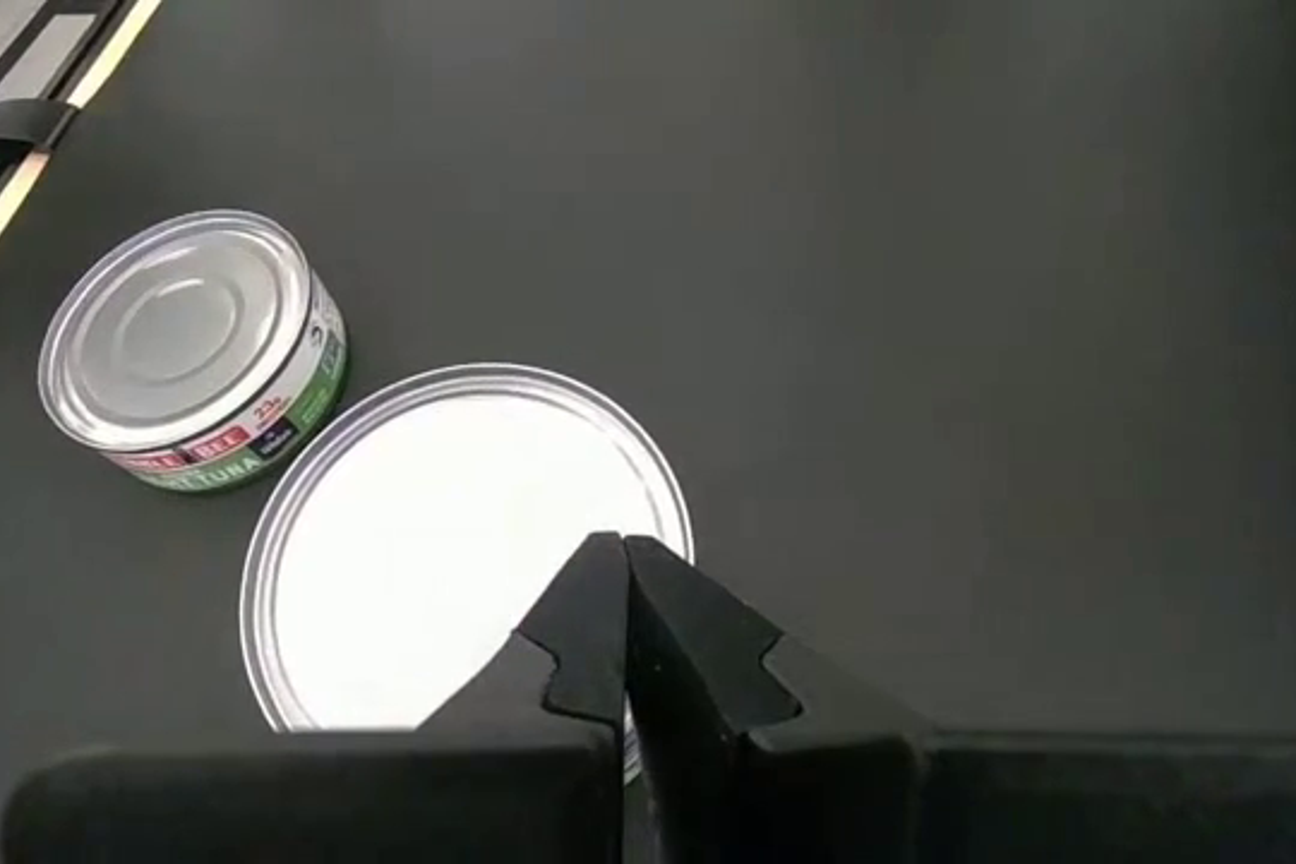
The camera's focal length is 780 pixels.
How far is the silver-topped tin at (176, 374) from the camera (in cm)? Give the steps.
Real size ≈ 8.0 cm
Edges: (101, 450), (301, 250)
Size in pixels = √((301 - 101)² + (450 - 250)²) = 283 px
Distance from the camera = focal length × real size / size in pixels = 780 × 8.0 / 283 = 22.0 cm
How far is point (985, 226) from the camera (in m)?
0.234
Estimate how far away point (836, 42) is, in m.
0.283
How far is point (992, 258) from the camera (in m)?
0.229
